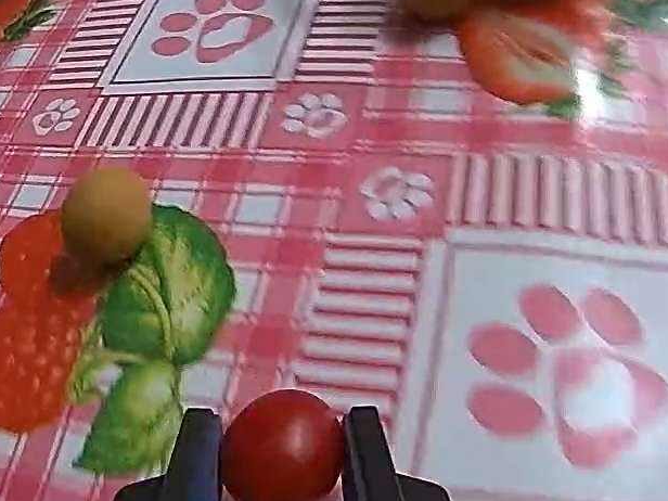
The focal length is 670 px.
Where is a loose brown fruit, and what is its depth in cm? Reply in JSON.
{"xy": [110, 217], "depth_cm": 17.3}
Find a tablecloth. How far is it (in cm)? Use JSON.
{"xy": [579, 123], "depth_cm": 17.5}
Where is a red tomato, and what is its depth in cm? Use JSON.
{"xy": [281, 453], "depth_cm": 11.0}
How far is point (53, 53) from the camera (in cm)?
25.6
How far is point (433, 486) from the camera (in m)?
0.10
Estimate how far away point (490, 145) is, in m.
0.18
